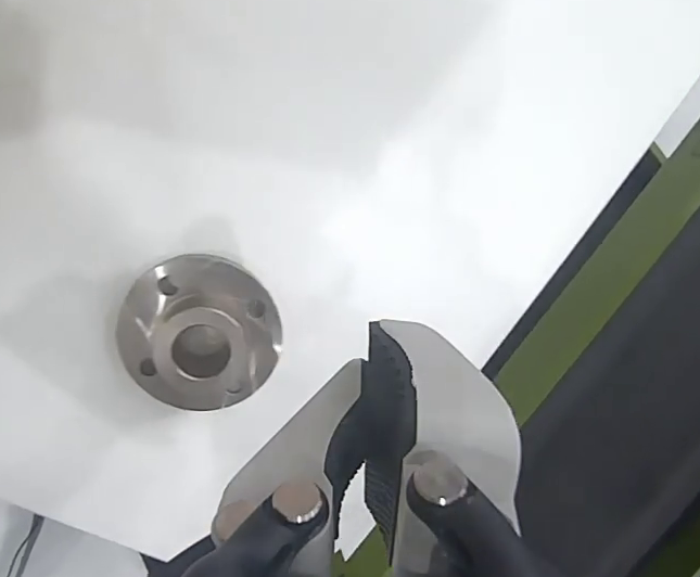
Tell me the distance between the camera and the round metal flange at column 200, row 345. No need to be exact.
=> Relative to the camera, the round metal flange at column 200, row 345 sits at a depth of 178 millimeters.
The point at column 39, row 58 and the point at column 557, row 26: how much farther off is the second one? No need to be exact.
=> The point at column 557, row 26 is farther from the camera than the point at column 39, row 58 by 31 millimeters.
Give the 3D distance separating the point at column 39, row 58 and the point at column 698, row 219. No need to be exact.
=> The point at column 39, row 58 and the point at column 698, row 219 are 498 millimeters apart.
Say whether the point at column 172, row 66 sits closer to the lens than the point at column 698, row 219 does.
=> yes
